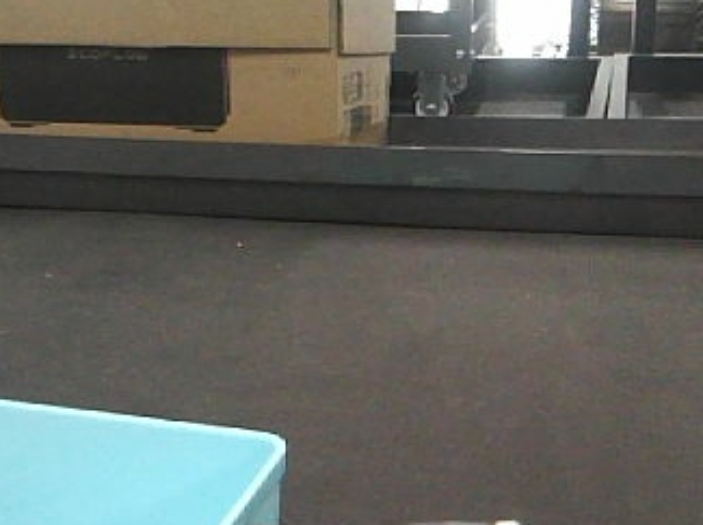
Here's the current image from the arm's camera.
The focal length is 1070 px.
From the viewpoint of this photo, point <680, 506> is 575 mm away.
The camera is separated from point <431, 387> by 725 mm.
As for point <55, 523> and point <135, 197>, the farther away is point <135, 197>.
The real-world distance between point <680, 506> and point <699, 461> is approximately 51 mm.
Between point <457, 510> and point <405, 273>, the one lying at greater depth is point <405, 273>.
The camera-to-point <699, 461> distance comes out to 616 mm.
